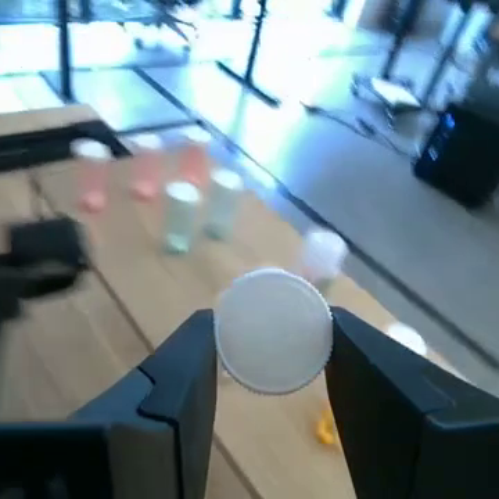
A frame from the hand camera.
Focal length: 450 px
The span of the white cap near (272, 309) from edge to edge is 25 mm.
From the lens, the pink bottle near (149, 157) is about 425 mm away.
